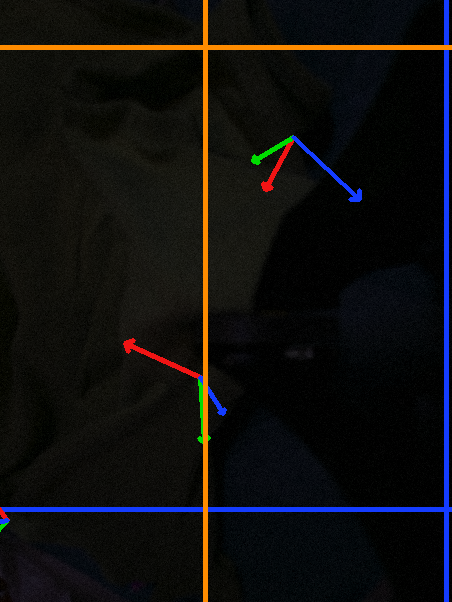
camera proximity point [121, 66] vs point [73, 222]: point [121, 66]
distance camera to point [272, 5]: 5.0 inches
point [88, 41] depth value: 5.7 inches
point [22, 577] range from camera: 20.4 inches
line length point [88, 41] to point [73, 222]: 2.9 inches
